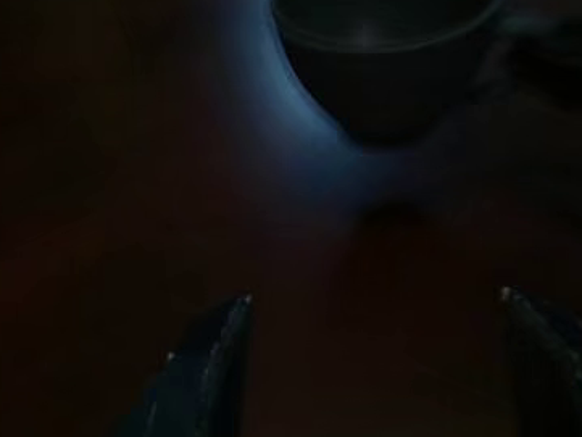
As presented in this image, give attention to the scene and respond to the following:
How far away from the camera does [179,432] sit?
0.074 meters

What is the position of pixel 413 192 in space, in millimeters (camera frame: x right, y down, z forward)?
(58, -12, 310)

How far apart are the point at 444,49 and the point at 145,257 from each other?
15.9cm

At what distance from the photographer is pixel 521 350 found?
0.320 ft

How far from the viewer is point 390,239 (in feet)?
0.962

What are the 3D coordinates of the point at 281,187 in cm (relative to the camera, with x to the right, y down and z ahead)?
(-0.4, -1.5, 32.2)

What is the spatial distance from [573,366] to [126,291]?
238 mm

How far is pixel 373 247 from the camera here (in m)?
0.292

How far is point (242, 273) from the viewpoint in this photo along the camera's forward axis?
0.953ft

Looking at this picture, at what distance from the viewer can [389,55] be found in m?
0.235

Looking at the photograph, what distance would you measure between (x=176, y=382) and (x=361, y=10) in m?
0.257

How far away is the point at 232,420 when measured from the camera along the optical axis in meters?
0.091

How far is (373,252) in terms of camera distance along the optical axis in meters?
0.290

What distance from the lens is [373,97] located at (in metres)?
0.255

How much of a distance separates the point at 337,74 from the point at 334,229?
78 mm

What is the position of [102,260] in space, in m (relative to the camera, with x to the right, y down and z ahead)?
(-0.086, 0.019, 0.307)
